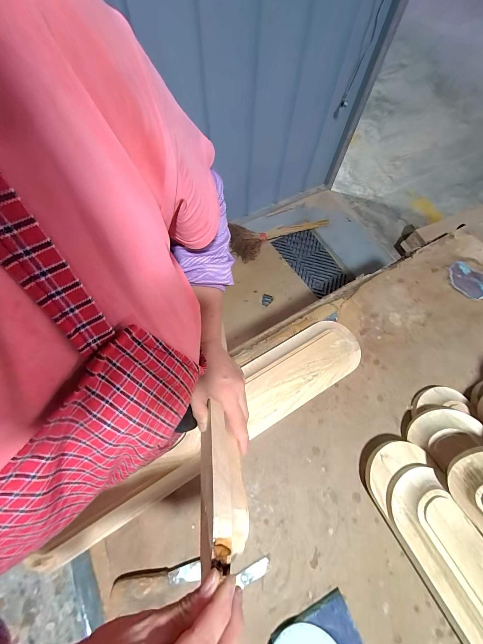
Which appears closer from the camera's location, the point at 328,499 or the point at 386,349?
the point at 328,499

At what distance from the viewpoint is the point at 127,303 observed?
15.8cm

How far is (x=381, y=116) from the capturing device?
6.579 feet

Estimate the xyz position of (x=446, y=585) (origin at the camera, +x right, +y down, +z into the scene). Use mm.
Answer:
(292, 375, 352)

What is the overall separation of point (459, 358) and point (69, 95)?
0.718 meters

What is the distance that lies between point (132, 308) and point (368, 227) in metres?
1.738

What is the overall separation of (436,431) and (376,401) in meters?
0.103

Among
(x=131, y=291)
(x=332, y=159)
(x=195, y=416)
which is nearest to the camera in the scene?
(x=131, y=291)

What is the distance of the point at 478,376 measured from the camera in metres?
0.518

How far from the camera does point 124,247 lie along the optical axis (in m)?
0.149

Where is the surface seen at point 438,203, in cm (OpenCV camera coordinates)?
(126.5, -75.9, 158.5)

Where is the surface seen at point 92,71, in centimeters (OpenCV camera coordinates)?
(-7.5, -12.6, 12.5)

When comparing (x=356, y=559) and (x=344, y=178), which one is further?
(x=344, y=178)

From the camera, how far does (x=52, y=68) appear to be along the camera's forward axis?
109 mm

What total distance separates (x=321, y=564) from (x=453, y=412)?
0.339m

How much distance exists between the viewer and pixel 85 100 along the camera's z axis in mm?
122

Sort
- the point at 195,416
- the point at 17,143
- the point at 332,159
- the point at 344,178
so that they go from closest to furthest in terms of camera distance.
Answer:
the point at 17,143
the point at 195,416
the point at 332,159
the point at 344,178

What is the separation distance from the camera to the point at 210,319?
325 millimetres

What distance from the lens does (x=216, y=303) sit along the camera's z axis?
12.92 inches

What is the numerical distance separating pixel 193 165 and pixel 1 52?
0.475 feet

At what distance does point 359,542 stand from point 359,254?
1572 millimetres

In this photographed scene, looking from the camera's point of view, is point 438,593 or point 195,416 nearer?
point 195,416

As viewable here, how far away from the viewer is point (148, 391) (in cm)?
18.1
